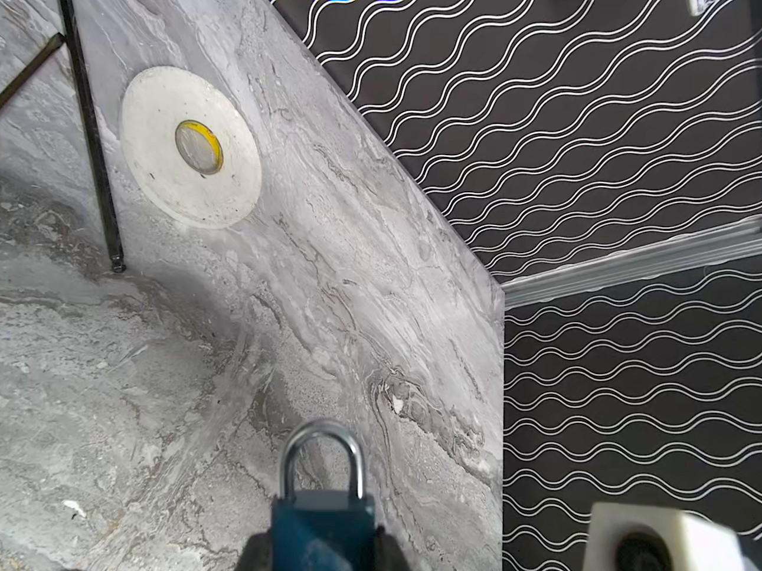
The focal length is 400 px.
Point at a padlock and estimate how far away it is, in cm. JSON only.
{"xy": [321, 529], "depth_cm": 8.8}
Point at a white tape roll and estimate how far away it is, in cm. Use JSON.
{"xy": [172, 99], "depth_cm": 30.7}
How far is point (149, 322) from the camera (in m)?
0.277
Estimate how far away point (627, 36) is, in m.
0.420
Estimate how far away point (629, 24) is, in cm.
41.0
